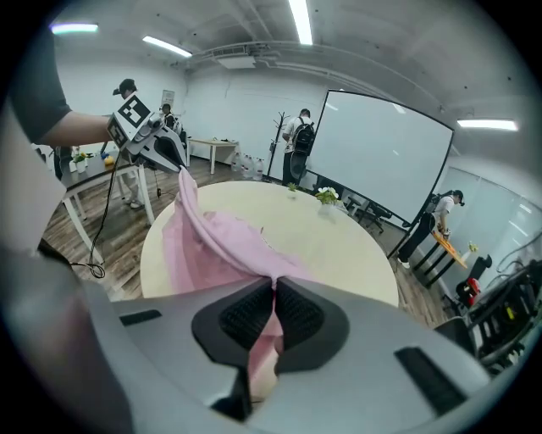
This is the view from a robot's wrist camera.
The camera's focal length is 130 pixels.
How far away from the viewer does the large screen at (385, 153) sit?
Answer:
Around 79.7 centimeters.
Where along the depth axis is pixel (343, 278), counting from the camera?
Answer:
It's about 34.1 centimeters away.
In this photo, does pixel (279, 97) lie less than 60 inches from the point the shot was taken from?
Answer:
no
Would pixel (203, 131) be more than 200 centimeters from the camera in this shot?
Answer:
yes
